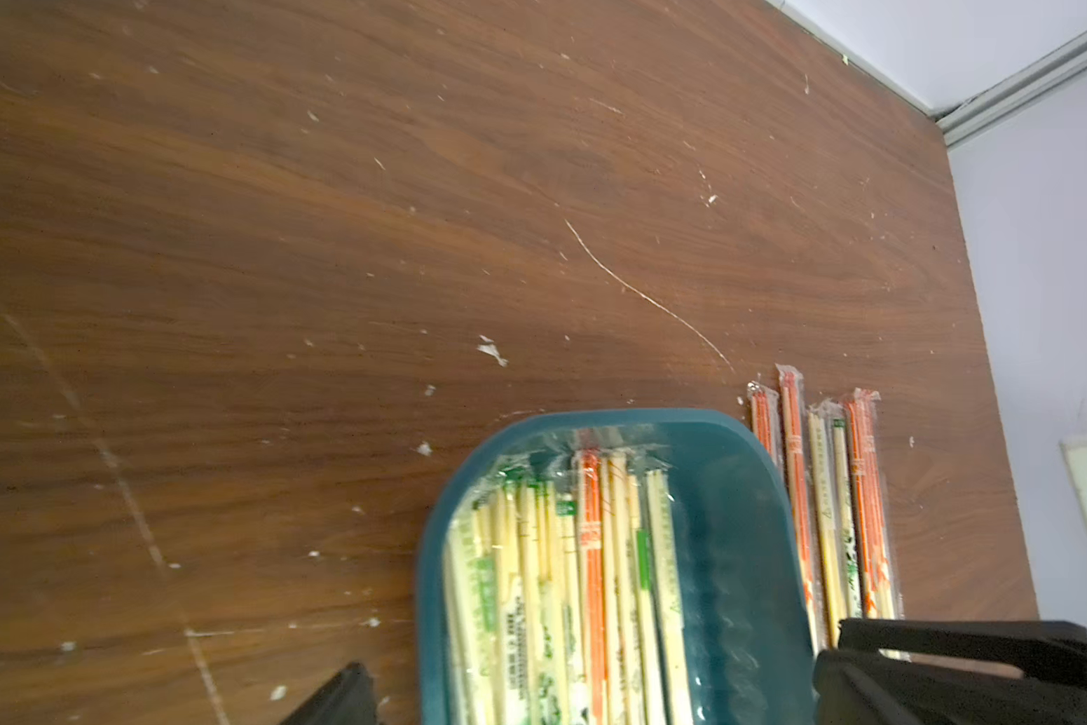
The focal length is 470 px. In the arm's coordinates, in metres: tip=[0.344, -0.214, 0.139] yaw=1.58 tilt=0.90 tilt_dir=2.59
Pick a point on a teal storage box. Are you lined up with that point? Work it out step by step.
Teal storage box: at (749, 648)
Spot straight below the gripper: (447, 608)
Offset right in the picture ≈ 0.135 m
Offset up in the picture ≈ -0.025 m
Picture right, in the arm's axes = (cos(yaw), sin(yaw)) = (cos(1.58), sin(1.58)) = (-0.009, 1.000)
Picture up, in the arm's axes = (-sin(yaw), cos(yaw)) = (-1.000, -0.009)
Move = offset right × picture right + offset up × picture up = 0.135 × (-0.009, 1.000) + (-0.025) × (-1.000, -0.009) = (0.024, 0.135) m
Goal = tip + move = (0.344, -0.214) + (0.024, 0.135) = (0.368, -0.079) m
Length of the move = √(0.024² + 0.135²) = 0.137 m
Lined up (within 0.02 m)? 0.137 ≥ 0.02, so no
